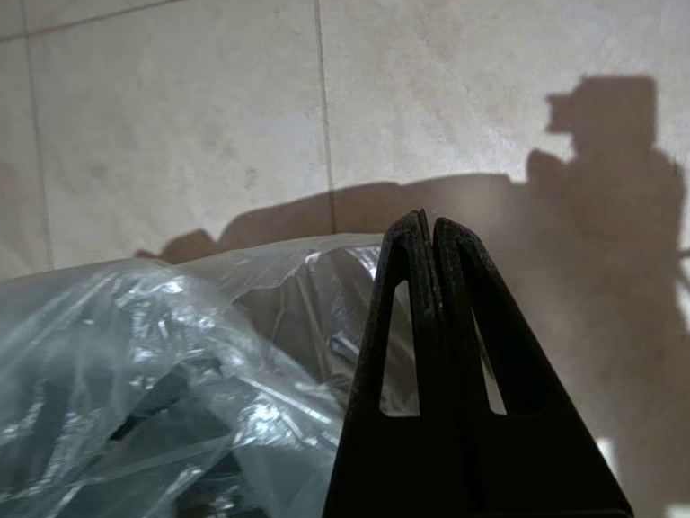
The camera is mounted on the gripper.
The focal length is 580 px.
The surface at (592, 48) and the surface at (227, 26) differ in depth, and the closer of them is the surface at (592, 48).
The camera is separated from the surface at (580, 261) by 0.376 metres.
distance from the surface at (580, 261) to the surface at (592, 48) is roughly 0.139 metres
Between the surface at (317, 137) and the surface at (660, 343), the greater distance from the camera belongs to the surface at (317, 137).
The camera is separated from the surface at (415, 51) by 0.413 metres.
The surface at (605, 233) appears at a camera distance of 0.369 metres.
